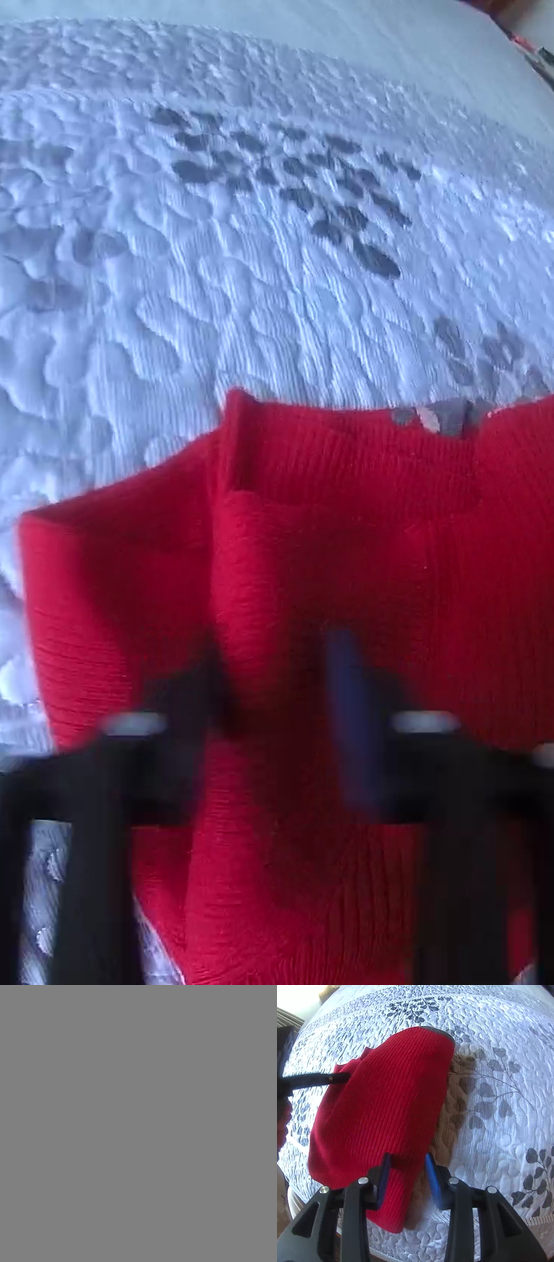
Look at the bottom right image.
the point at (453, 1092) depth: 17.0 cm
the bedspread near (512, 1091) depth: 14.0 cm
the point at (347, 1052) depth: 26.5 cm
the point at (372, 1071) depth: 13.6 cm
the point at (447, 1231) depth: 13.7 cm
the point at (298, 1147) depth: 24.3 cm
